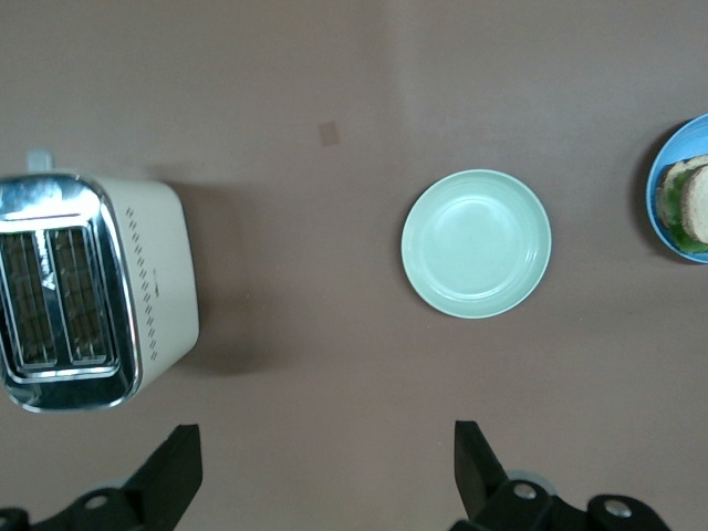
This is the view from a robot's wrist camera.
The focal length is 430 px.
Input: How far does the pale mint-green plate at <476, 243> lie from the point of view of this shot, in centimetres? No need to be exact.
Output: 59 centimetres
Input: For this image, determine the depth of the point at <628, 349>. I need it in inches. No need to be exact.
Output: 24 inches
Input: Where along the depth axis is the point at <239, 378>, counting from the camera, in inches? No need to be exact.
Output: 25 inches
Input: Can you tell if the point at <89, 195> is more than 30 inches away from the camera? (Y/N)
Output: N
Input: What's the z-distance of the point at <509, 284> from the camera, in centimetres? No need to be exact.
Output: 59 centimetres
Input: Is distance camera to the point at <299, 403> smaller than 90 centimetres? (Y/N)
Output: Y
